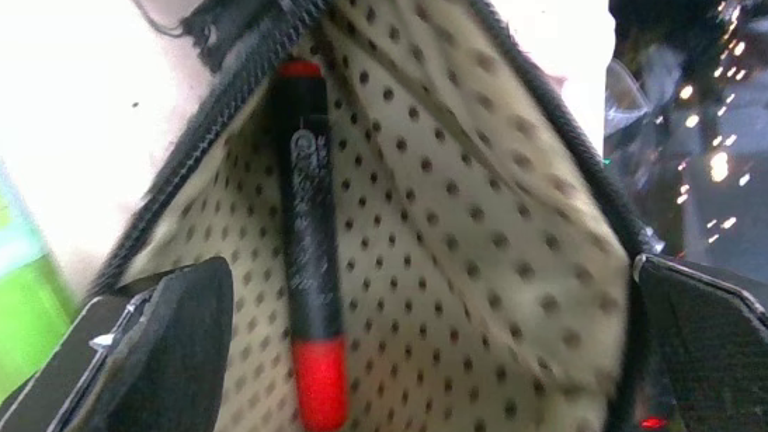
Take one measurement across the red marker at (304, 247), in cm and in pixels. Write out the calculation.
Real span ≈ 1.6 cm
Edge pixels: (283, 249), (335, 246)
Span in the image = √((335 − 283)² + (249 − 246)²) = 52 px
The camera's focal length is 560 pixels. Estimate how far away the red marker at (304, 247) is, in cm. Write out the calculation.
Depth = focal length × real span / span in the image = 560 × 1.6 / 52 = 17.2 cm
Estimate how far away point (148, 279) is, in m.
0.080
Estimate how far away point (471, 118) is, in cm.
11.5
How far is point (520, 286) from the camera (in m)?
0.123
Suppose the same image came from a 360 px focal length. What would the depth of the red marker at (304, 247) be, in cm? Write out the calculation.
Depth = focal length × real span / span in the image = 360 × 1.6 / 52 = 11.1 cm
